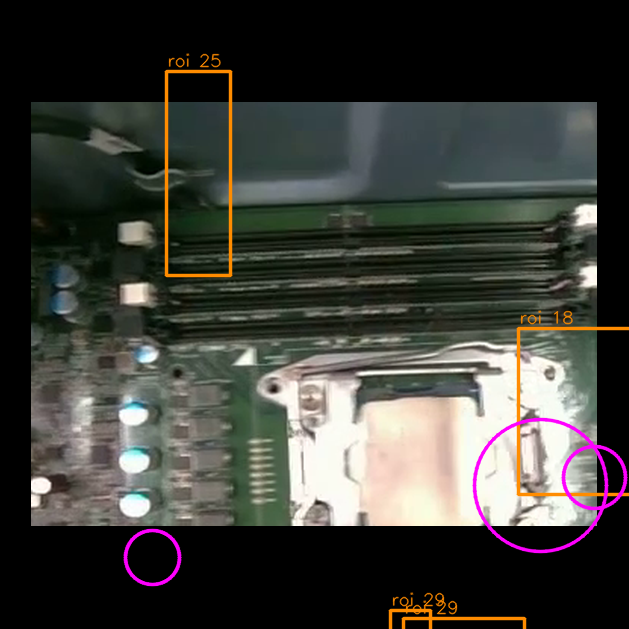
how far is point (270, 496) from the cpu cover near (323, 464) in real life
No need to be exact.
roughly 2 centimetres

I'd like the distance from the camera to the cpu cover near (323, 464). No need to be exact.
roughly 19 centimetres

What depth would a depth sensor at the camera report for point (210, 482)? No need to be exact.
roughly 19 centimetres

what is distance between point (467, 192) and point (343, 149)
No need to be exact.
roughly 5 centimetres

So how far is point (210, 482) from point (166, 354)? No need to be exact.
roughly 5 centimetres

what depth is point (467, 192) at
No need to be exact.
roughly 21 centimetres

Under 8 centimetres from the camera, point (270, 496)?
no

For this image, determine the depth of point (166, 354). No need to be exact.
roughly 20 centimetres

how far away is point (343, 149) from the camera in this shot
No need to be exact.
roughly 19 centimetres

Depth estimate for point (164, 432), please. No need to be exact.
roughly 20 centimetres

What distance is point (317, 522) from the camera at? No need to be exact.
roughly 19 centimetres

